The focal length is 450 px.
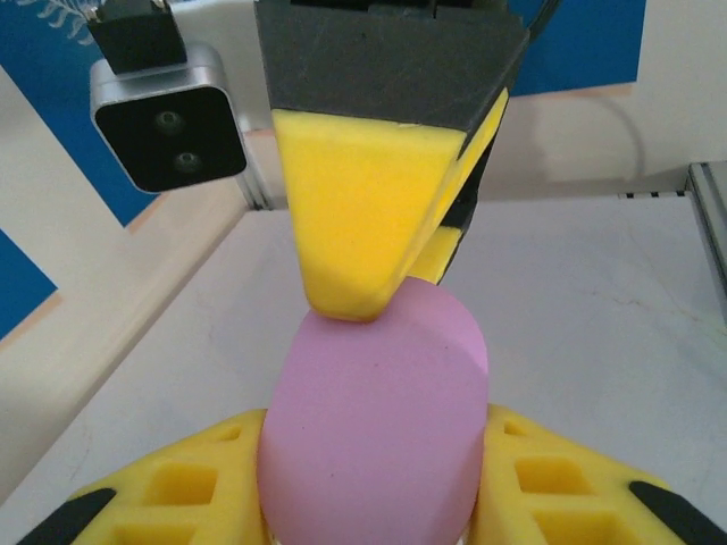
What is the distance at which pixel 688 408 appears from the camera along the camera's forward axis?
0.373 meters

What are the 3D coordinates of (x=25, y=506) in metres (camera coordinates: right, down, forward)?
(-0.365, 0.254, 0.478)

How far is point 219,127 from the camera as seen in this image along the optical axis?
5.90 inches

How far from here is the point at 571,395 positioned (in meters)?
0.409

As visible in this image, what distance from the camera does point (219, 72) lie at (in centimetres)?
14.0

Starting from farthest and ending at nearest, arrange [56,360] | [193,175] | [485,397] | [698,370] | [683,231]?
[56,360], [683,231], [698,370], [193,175], [485,397]

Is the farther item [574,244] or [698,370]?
[574,244]

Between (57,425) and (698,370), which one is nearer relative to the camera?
(698,370)

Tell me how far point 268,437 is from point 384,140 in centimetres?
5.6

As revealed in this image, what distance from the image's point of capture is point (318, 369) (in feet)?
0.280

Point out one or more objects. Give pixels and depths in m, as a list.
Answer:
- case (375, 432): 0.077 m

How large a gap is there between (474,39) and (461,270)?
49.8 cm

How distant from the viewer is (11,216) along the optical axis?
0.512m

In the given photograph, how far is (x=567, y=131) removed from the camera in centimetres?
63.6

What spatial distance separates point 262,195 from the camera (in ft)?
2.925

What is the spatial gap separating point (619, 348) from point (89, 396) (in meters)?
0.642

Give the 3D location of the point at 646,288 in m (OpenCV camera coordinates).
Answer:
(0.303, 0.018, 0.475)

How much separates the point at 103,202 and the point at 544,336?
1.948 feet
